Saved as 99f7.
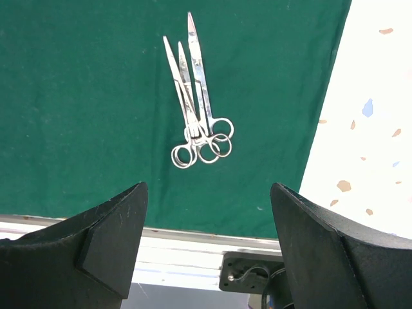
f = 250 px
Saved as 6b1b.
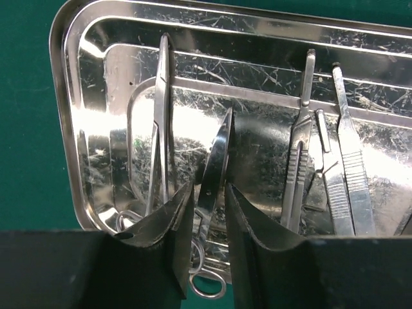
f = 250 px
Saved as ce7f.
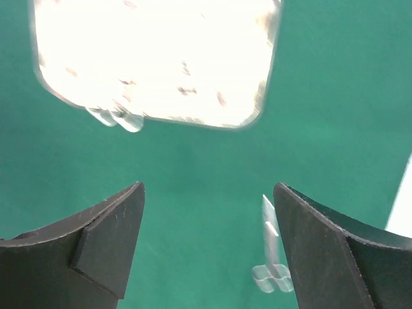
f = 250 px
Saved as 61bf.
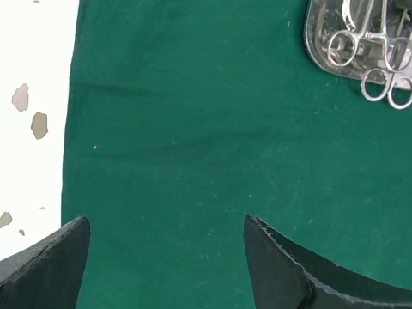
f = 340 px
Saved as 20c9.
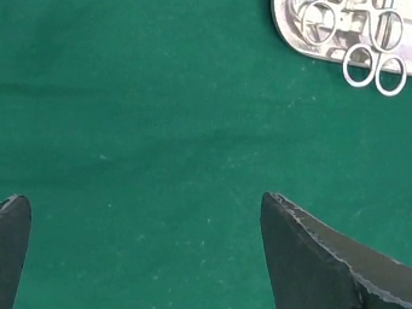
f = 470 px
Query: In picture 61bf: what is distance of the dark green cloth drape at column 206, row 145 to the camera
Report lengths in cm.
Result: About 27.5 cm from the camera.
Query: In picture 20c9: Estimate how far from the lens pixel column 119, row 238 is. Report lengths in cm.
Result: It's 28.2 cm away.
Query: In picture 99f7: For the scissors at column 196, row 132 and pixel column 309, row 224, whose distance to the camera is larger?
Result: the scissors at column 196, row 132
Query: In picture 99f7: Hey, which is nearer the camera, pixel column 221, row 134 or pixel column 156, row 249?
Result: Looks like pixel column 221, row 134.
